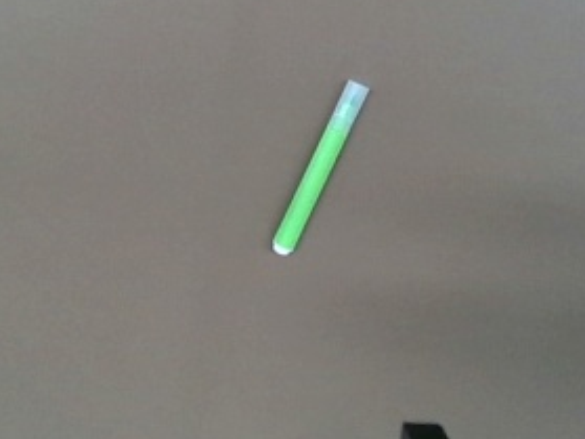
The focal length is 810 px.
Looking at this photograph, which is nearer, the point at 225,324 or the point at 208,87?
the point at 208,87

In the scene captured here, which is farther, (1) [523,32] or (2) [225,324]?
(2) [225,324]

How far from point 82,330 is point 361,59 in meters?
0.29

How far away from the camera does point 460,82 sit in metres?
0.56

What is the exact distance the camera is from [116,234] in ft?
1.93

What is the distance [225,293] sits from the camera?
0.60m

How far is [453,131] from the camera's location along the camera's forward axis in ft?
1.88

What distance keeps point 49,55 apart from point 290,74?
6.65 inches

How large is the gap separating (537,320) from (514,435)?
9.4 cm

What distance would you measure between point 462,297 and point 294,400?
147 millimetres

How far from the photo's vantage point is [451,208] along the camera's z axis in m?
0.59

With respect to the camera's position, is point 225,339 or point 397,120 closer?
point 397,120

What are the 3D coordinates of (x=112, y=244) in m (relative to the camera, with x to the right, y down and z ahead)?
(-0.132, 0.018, 0.590)

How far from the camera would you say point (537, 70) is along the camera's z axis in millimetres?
561

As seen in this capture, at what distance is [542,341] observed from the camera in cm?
62.0

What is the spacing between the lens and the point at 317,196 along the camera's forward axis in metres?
0.58

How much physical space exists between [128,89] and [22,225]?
13.0 centimetres

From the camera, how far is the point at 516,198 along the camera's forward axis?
1.928 feet

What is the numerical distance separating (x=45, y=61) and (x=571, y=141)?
0.37 metres

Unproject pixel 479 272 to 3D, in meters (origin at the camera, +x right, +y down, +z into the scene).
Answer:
(0.133, 0.037, 0.603)

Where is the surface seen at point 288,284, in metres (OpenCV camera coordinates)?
(-0.004, 0.047, 0.602)
